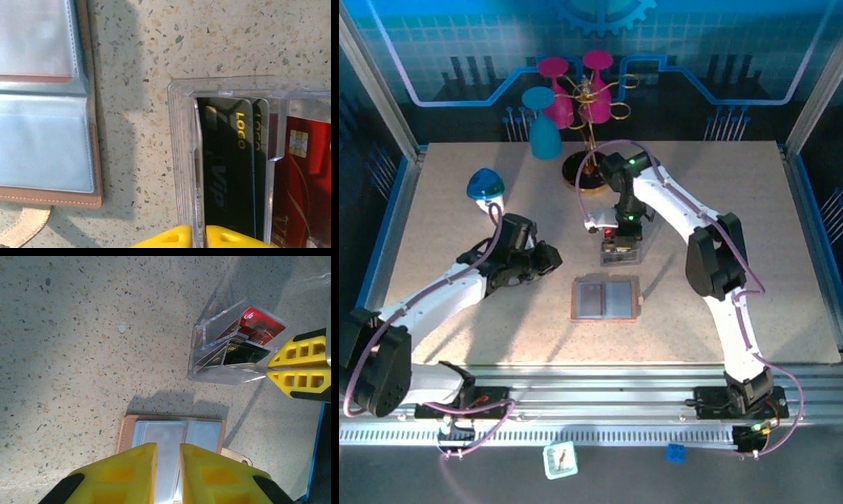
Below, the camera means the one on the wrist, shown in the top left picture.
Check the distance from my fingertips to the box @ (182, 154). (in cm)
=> 7.1
